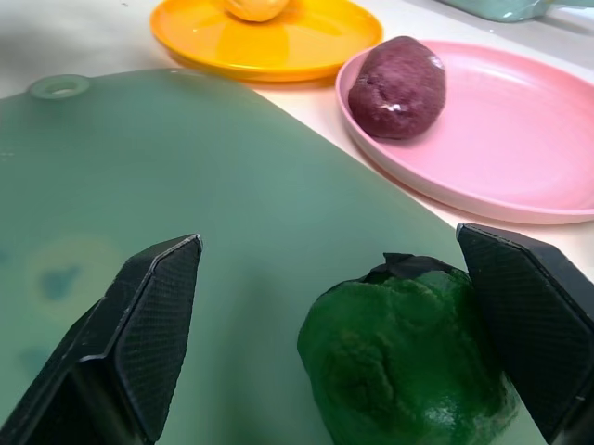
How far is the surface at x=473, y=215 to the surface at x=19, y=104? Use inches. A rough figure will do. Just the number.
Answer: 11
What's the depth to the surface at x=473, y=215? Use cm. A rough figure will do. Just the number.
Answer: 19
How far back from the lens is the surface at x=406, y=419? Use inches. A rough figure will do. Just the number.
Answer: 3
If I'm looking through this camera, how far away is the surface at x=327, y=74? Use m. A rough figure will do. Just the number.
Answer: 0.27
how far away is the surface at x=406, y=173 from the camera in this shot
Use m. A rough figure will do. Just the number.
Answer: 0.19
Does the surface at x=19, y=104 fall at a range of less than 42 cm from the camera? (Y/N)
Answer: Y
